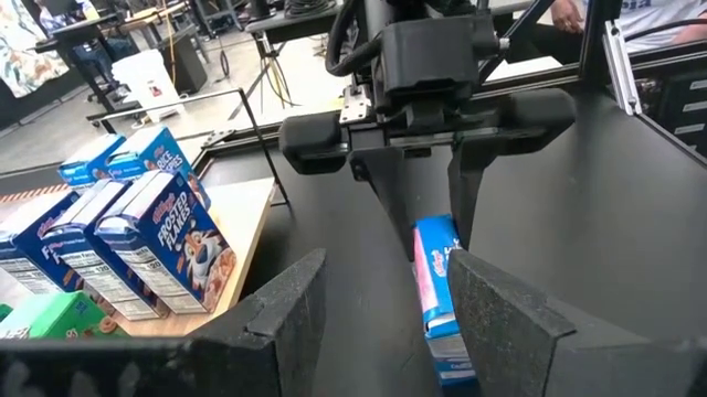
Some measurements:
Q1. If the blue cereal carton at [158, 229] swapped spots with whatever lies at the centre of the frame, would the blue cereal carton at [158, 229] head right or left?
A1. Right

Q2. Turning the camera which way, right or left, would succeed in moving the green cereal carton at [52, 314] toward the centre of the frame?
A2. Left

